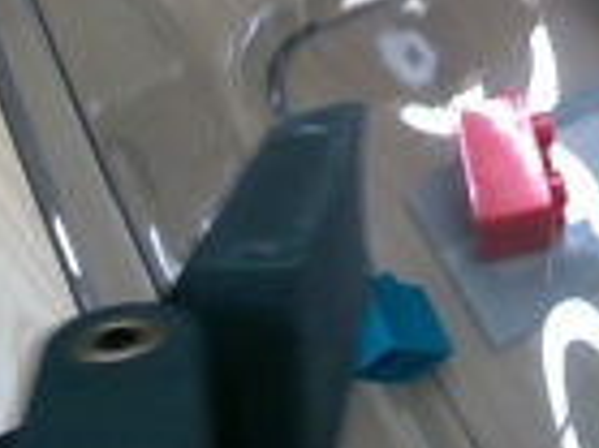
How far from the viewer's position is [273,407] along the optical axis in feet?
0.257

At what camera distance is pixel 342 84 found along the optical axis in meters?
0.275

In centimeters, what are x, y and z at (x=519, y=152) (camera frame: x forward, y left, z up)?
(21.8, -5.2, 1.7)

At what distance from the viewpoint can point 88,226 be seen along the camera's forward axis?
0.431 feet

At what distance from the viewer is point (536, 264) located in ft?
0.795

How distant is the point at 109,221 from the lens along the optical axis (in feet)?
0.430

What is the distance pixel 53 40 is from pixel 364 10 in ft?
0.502

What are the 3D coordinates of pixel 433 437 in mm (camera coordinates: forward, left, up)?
(236, -34, -52)

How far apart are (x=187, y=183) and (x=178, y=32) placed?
0.050 m

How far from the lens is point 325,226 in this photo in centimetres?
8.3

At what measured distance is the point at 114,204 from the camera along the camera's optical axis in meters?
0.132

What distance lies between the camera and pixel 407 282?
0.820 ft

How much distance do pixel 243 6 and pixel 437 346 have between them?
0.420 feet

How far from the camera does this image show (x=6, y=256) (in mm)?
283

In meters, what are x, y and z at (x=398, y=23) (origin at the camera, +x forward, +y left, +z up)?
(0.278, -0.030, 0.060)

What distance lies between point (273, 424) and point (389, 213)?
0.182 meters
